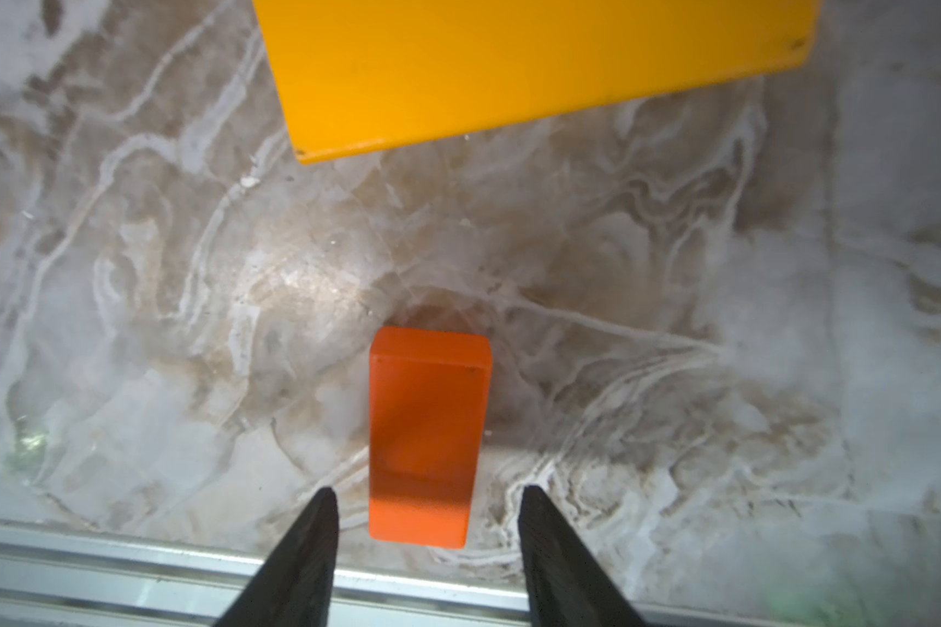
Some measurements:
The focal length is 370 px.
Prompt: What's the offset between my fingertips and the long yellow block at x=526, y=58, per axis of my own frame (meters)?
Response: About 0.016 m to the right, 0.094 m up and 0.010 m forward.

Prompt: is it lined up with the short orange block at x=427, y=431 within 0.035 m or not
Reply YES or NO.
Response: YES

Prompt: Estimate how much forward motion is left before the fingertips draw even with the short orange block at x=427, y=431. (Unit: meters)
Response: 0.006 m forward.

